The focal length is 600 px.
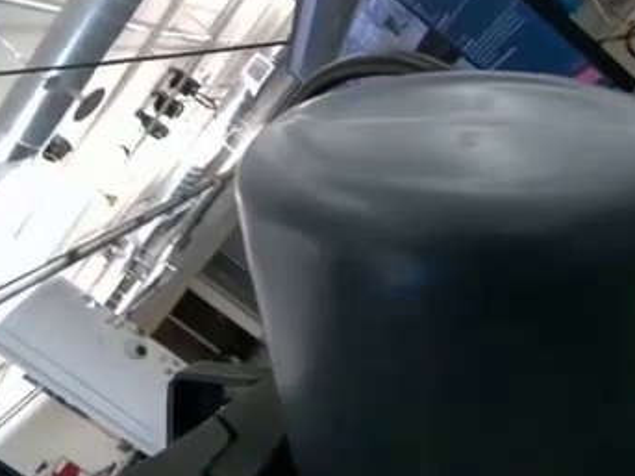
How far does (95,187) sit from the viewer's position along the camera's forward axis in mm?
3858

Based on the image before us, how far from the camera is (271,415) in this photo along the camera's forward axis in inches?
2.99

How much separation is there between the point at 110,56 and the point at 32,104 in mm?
515

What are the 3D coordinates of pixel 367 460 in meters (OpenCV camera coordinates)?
(0.005, 0.022, 0.060)

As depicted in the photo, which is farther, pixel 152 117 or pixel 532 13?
pixel 152 117

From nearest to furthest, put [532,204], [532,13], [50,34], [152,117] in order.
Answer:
[532,204] < [532,13] < [50,34] < [152,117]

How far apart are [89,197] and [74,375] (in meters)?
1.15

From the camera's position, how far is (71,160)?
3.79 m

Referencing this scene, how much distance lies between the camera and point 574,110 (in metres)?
0.07

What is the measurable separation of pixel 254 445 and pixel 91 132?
13.297 feet

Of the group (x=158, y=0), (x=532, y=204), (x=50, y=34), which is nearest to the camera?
(x=532, y=204)

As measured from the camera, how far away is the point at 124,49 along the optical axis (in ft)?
11.90

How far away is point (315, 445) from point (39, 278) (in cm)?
398.2

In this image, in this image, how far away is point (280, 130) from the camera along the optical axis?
0.07 m

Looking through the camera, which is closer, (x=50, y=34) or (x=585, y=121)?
(x=585, y=121)

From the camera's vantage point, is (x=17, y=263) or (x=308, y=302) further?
(x=17, y=263)

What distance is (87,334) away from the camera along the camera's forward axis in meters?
3.31

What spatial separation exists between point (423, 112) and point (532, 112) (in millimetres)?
13

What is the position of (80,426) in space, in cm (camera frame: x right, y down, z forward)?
(-129.2, 104.4, 343.1)

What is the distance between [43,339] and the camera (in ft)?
10.73

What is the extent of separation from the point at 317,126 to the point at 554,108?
2.8 cm

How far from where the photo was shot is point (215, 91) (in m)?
4.17

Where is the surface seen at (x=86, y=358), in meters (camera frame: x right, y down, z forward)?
(-1.190, 0.630, 3.258)
